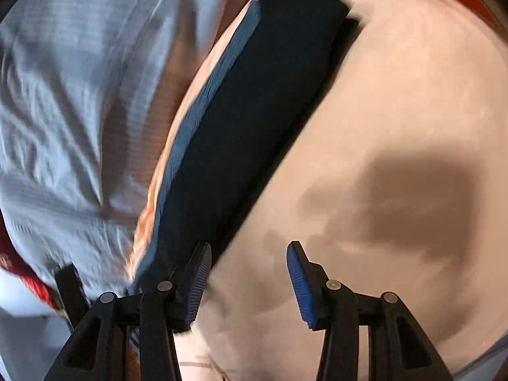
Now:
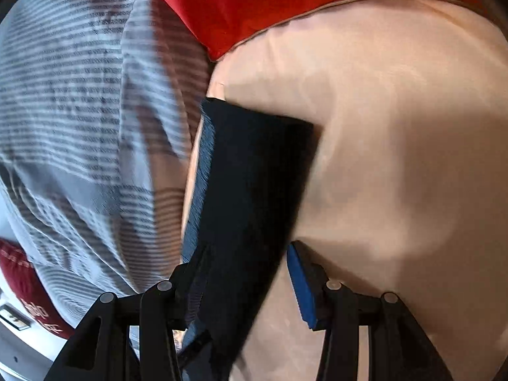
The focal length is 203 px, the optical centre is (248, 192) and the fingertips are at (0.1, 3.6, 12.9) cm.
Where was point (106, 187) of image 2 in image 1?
[114, 63]
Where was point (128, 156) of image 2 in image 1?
[151, 36]
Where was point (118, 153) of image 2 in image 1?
[142, 31]
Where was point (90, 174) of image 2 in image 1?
[103, 47]
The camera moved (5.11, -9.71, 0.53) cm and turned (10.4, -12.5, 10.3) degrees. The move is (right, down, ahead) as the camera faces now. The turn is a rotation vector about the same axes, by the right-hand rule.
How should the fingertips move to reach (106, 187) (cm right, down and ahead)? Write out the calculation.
Match in image 1: (114, 63)
Lens distortion: too large to triangulate
Estimated depth: about 24.6 cm
Right of the camera: about -21.1 cm
Down from the camera: about -0.8 cm
Offset = (right, down, depth) - fingertips = (-21.1, -0.8, 24.6) - (0.1, 3.6, 12.9) = (-21.2, -4.4, 11.7) cm
Between the fingers? no
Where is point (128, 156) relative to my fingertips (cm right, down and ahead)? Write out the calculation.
Match in image 1: (151, 36)
Lens distortion: too large to triangulate
Estimated depth: about 23.7 cm
Right of the camera: about -16.4 cm
Down from the camera: about -4.8 cm
Offset = (right, down, depth) - fingertips = (-16.4, -4.8, 23.7) - (0.1, 3.6, 12.9) = (-16.5, -8.4, 10.8) cm
Between the fingers? no
